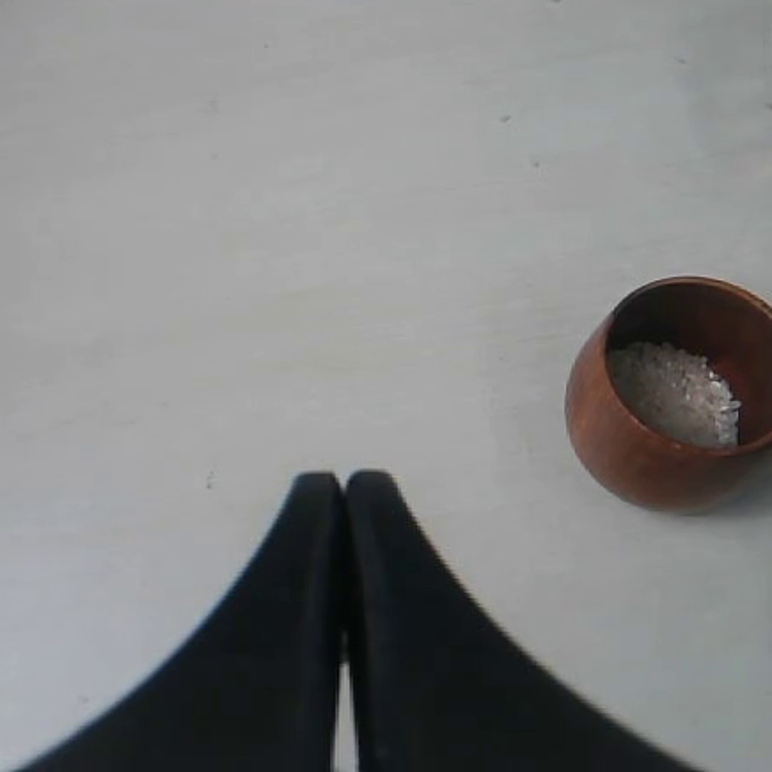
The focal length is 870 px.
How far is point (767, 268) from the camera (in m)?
0.40
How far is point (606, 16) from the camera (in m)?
0.48
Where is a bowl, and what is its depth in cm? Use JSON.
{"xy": [708, 318], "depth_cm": 33.0}
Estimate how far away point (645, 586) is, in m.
0.34
